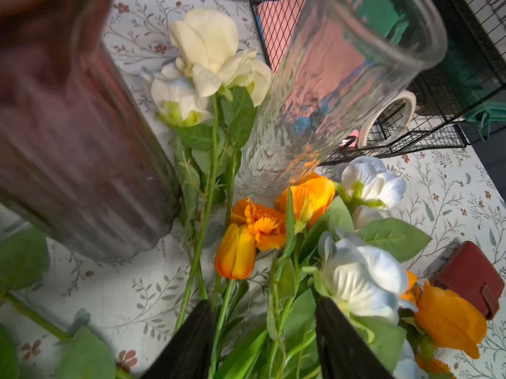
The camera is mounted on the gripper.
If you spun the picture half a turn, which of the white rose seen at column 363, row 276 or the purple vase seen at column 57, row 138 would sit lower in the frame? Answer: the purple vase
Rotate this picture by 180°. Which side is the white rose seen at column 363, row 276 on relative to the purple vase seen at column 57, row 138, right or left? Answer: left
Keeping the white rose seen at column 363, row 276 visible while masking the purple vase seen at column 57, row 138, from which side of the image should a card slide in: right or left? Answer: left
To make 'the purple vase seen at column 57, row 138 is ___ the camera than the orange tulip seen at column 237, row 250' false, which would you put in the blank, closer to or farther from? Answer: farther from
